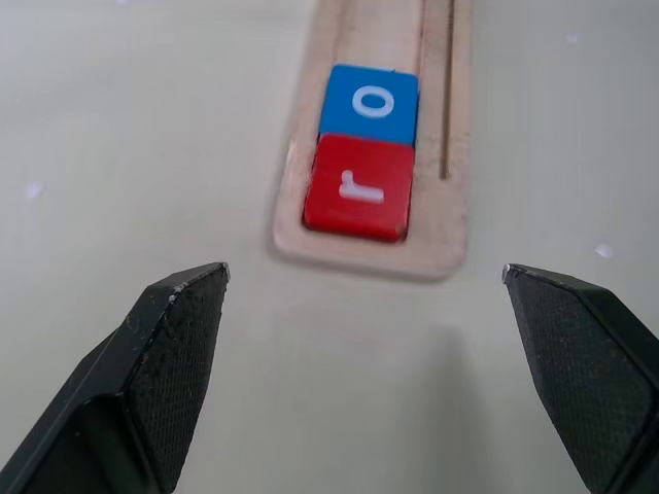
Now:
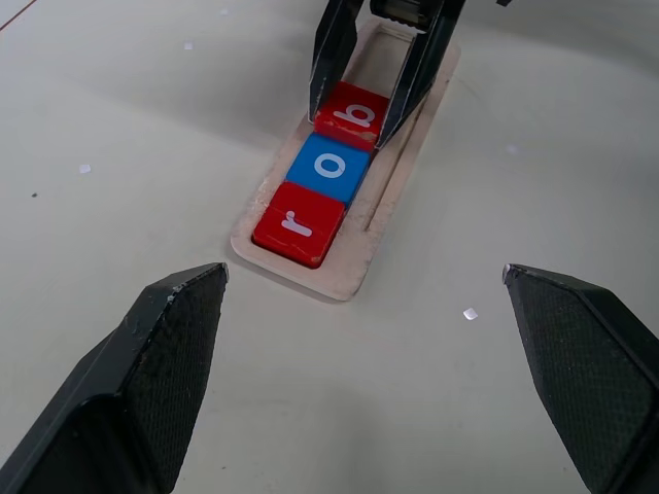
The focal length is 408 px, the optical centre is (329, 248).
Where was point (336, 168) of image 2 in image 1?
[382, 103]
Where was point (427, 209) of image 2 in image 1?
[507, 132]
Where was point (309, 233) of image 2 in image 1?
[381, 195]
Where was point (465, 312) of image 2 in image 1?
[598, 249]
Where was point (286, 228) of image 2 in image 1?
[349, 196]
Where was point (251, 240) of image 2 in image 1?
[304, 225]
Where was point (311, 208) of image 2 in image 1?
[371, 162]
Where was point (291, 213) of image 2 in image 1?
[348, 174]
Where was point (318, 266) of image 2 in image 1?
[404, 237]
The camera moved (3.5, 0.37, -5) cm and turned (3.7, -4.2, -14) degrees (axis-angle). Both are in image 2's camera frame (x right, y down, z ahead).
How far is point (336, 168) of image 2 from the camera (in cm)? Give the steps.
In image 1: (382, 103)
Lens distortion: small
Without the rotation = (382, 103) rotated by (-3.7, 4.2, 14) degrees = (442, 150)
Shift in x = 442 − 336 = 106 px
Pixels from centre = 442 − 329 = 113 px
Depth = (focal length × move right − pixels from centre × move ahead) ÷ shift = (408 × 3.5 − 113 × (-5)) ÷ 106 = (1428 − (-565)) ÷ 106 = 1993 ÷ 106 = 18.8 cm
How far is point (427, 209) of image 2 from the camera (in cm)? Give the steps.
In image 1: (507, 132)
Lens distortion: small
Without the rotation = (507, 132) rotated by (-3.7, 4.2, 14) degrees = (562, 207)
Shift in x = 562 − 427 = 135 px
Pixels from centre = 562 − 329 = 233 px
Depth = (focal length × move right − pixels from centre × move ahead) ÷ shift = (408 × 3.5 − 233 × (-5)) ÷ 135 = (1428 − (-1165)) ÷ 135 = 2593 ÷ 135 = 19.2 cm
